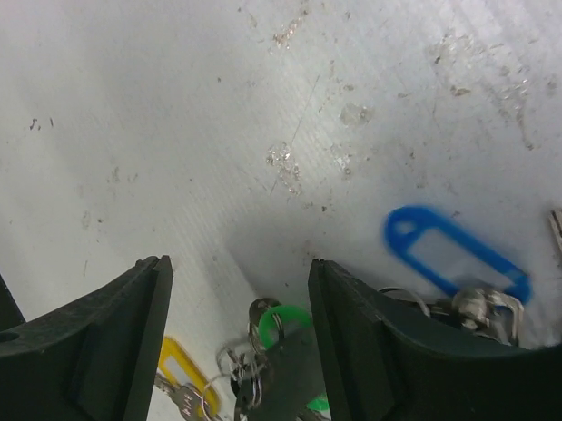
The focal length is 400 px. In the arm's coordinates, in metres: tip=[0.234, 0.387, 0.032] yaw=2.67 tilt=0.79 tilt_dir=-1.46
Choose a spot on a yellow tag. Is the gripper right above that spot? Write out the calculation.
Yellow tag: pixel (181, 372)
Spot straight below the gripper: (262, 250)
Error right in the image ≈ -0.046 m
Error up in the image ≈ -0.075 m
Image right, in the arm's axes = (cos(yaw), sin(yaw)) = (cos(2.67), sin(2.67)) = (-0.891, 0.454)
Image up, in the arm's axes = (-sin(yaw), cos(yaw)) = (-0.454, -0.891)
Move = error right × image right + error up × image up = -0.046 × (-0.891, 0.454) + (-0.075) × (-0.454, -0.891) = (0.075, 0.046) m
Goal = tip + move = (0.234, 0.387) + (0.075, 0.046) = (0.309, 0.433) m
Distance to move = √(0.075² + 0.046²) = 0.088 m
Lined up (within 0.02 m)? 0.088 ≥ 0.02, so no
